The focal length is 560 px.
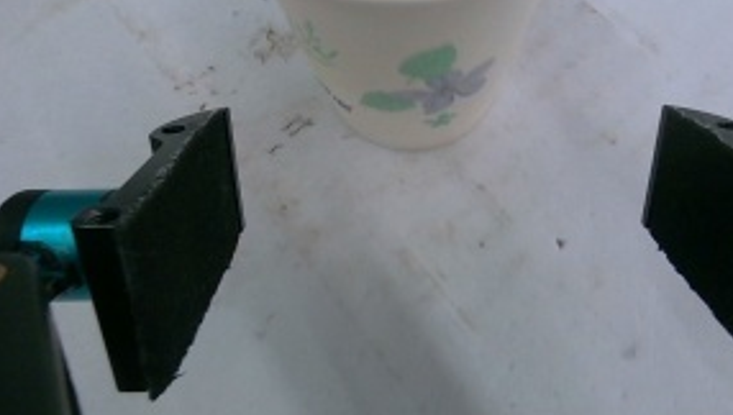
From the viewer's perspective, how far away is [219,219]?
0.329ft

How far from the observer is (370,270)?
6.02 inches

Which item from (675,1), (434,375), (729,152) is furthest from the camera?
(675,1)

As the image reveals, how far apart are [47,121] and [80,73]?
0.061 feet

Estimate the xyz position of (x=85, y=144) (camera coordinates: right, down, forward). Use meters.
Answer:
(-0.085, -0.019, 0.173)

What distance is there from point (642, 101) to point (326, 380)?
12.1 centimetres

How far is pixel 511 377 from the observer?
141mm

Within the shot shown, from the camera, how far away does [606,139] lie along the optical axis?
15.8cm

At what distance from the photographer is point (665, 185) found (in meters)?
0.098

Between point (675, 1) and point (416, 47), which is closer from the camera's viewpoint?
point (416, 47)

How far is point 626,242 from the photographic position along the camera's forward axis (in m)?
0.149

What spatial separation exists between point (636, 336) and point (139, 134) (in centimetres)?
15.2

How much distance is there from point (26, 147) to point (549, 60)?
16.3 cm

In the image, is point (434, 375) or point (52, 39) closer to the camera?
point (434, 375)

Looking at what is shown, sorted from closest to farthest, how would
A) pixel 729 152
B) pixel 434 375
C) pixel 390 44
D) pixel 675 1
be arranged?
pixel 729 152 → pixel 390 44 → pixel 434 375 → pixel 675 1

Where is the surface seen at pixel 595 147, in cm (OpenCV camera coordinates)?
(6.7, -1.8, 15.8)

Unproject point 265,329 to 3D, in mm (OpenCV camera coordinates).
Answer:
(-26, 32, 151)

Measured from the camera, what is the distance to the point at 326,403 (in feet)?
0.471

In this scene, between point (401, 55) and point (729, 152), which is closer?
point (729, 152)

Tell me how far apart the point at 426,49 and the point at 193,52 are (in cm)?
10.1

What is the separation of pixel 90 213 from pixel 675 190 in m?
0.092

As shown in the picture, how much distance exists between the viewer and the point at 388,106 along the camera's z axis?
13.4cm

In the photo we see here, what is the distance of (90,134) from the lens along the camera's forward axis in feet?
0.569
